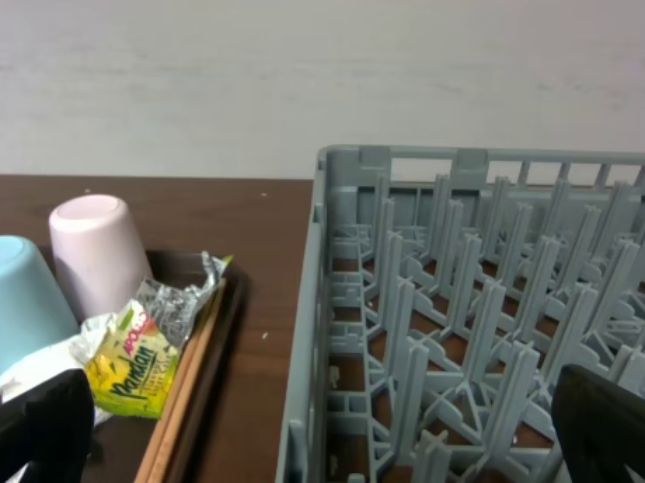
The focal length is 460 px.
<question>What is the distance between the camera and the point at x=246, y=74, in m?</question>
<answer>0.548 m</answer>
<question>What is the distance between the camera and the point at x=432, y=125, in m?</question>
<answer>0.575 m</answer>
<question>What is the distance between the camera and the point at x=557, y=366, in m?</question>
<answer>0.294 m</answer>
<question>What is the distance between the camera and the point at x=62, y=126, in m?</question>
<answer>0.584 m</answer>
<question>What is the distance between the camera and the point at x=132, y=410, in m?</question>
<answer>0.274 m</answer>
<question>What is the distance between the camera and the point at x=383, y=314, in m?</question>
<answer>0.344 m</answer>
